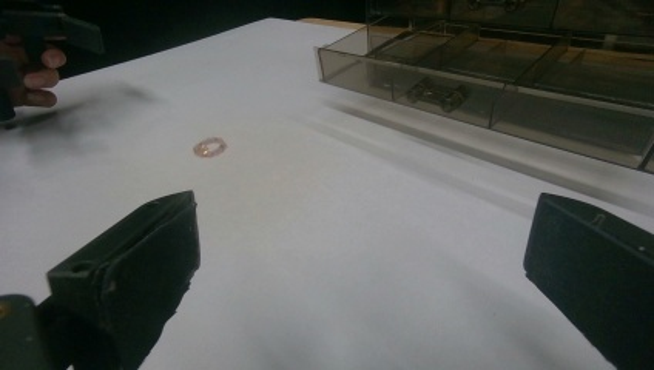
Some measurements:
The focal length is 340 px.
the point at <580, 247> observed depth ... 71 millimetres
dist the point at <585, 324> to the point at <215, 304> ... 147 millimetres
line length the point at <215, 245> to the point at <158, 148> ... 145 millimetres
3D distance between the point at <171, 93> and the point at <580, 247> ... 423 millimetres
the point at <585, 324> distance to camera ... 71 millimetres
